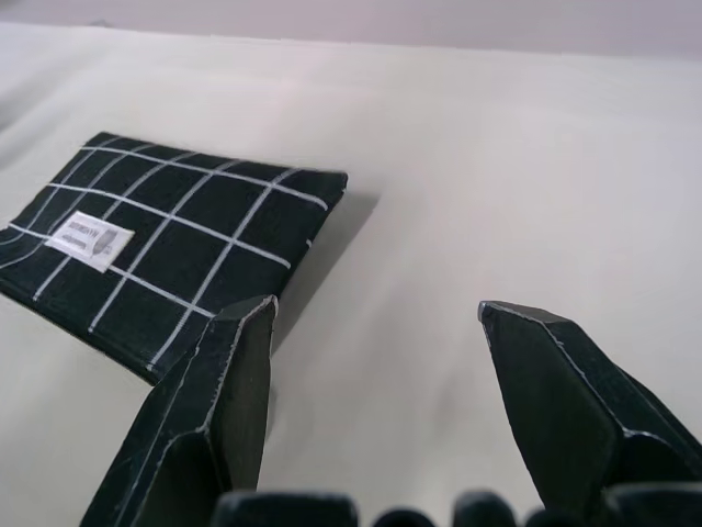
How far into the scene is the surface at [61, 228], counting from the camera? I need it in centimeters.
Approx. 24.7cm.
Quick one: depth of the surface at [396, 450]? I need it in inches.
Approx. 5.8in.
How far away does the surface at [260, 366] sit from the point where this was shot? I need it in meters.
Approx. 0.082m.
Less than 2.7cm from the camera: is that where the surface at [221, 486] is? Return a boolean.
False
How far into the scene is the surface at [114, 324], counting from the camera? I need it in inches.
Approx. 7.7in.
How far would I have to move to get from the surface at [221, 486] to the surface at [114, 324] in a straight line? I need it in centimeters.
Approx. 16.2cm.
